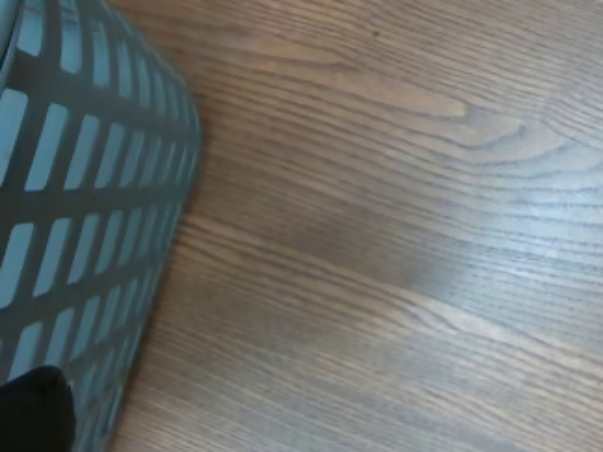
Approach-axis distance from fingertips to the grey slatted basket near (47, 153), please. 0.098 m
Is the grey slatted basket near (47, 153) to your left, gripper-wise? yes
